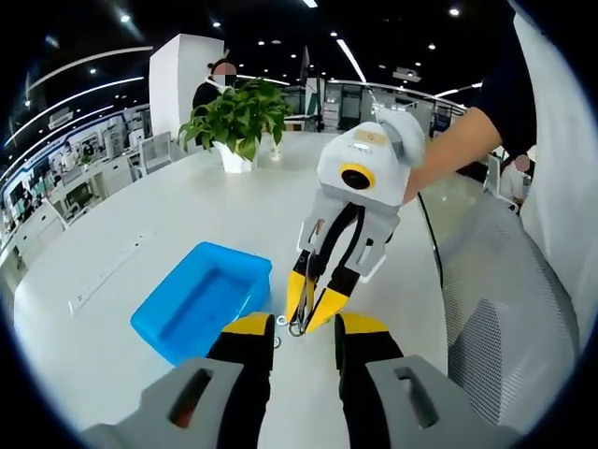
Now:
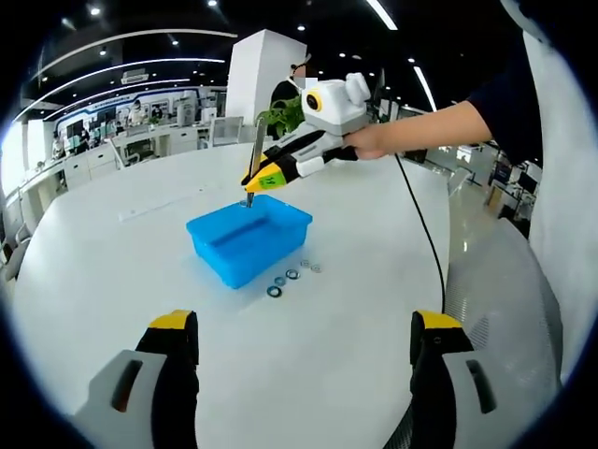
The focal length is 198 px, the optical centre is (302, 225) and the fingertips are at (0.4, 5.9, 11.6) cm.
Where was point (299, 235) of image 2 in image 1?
[262, 290]
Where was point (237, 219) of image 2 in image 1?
[184, 285]
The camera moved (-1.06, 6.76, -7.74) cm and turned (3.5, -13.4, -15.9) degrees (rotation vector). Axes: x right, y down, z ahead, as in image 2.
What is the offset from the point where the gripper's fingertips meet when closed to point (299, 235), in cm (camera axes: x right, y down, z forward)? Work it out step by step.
Match in image 1: (262, 290)
Lens distortion: small
Corrected for the turn = (262, 290) rotated by (-3.5, 13.4, 15.9) degrees = (290, 294)
Parallax in y = 294 − 235 = 59 px
Pixels from centre = 294 − 225 = 69 px
Depth = (focal length × move down − pixels from centre × move ahead) ÷ parallax = (198 × 6.76 − 69 × (-7.74)) ÷ 59 = (1338.48 − (-534.06)) ÷ 59 = 1872.54 ÷ 59 = 31.7 cm
Right of the camera = (x − centre x) × depth ÷ focal length = (299 − 302) × 31.7 ÷ 198 = -0.5 cm
Down from the camera = (y − centre y) × depth ÷ focal length = (235 − 225) × 31.7 ÷ 198 = 1.6 cm
From the fingertips = (right, down, depth) − fingertips = (-0.5, 1.6, 31.7) − (0.4, 5.9, 11.6) = (-0.9, -4.3, 20.1) cm
Between the fingers? no
